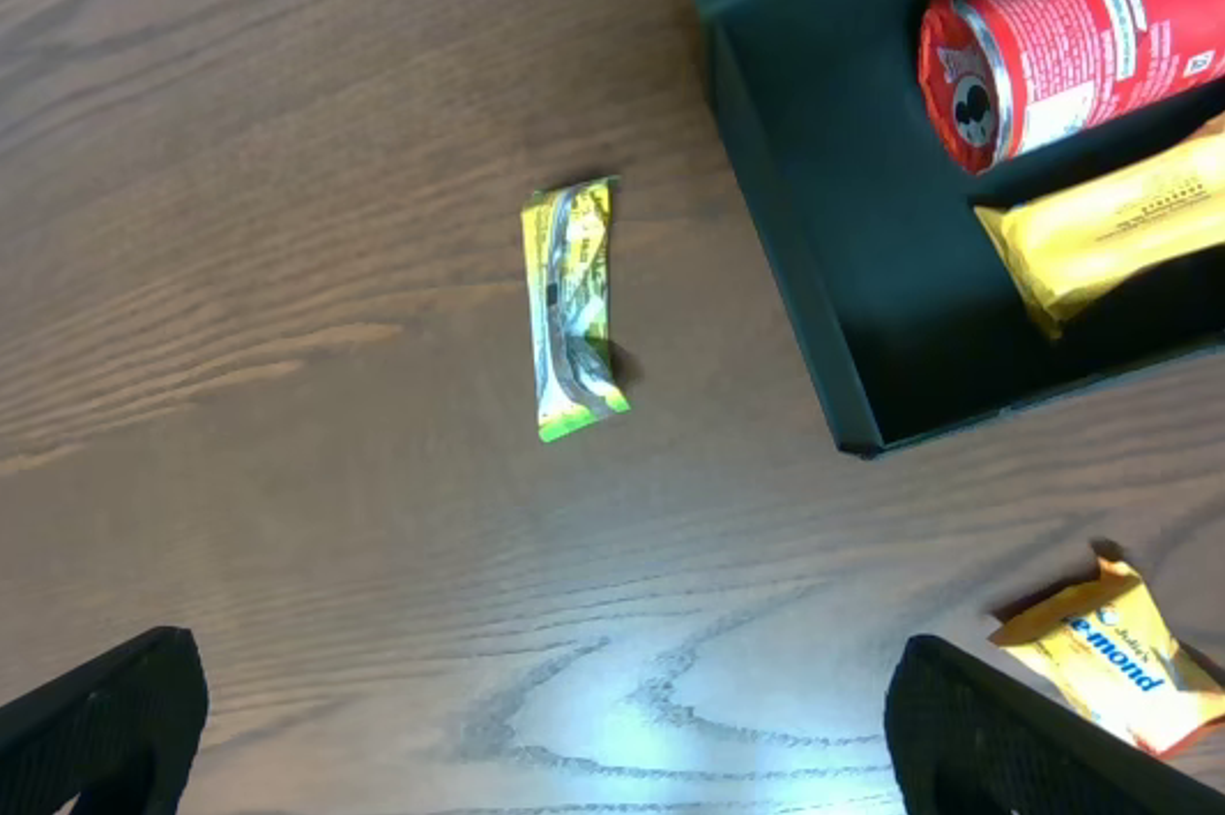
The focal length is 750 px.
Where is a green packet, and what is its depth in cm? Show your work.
Pixel: (567, 212)
Opposite edges: (565, 190), (582, 426)
Size in pixels = sqrt((582 - 565)**2 + (426 - 190)**2) = 237 px
Physical size ~ 11.3 cm
Depth = focal length * physical size / size in pixels = 750 * 11.3 / 237 = 35.8 cm
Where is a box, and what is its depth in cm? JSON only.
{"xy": [931, 358], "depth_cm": 33.4}
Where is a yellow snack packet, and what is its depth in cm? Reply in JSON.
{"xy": [1094, 638], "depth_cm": 29.6}
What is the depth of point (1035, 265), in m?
0.304
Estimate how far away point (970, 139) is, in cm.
31.5
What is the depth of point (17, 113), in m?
0.471
